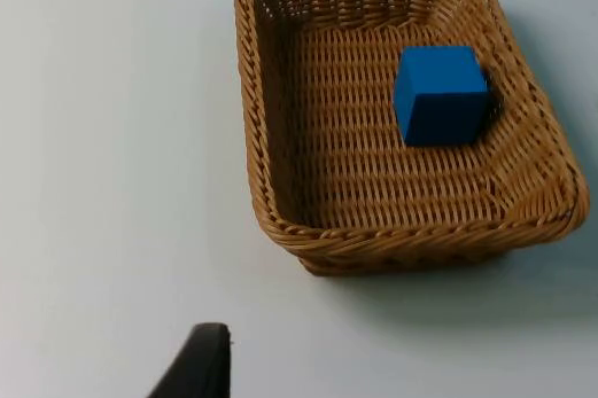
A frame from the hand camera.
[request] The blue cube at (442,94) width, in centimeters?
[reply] 7.0
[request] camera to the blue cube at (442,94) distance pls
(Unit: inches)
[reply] 18.9
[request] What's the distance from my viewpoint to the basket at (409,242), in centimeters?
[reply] 39.7
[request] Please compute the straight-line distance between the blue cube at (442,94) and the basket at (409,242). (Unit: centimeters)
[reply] 13.0
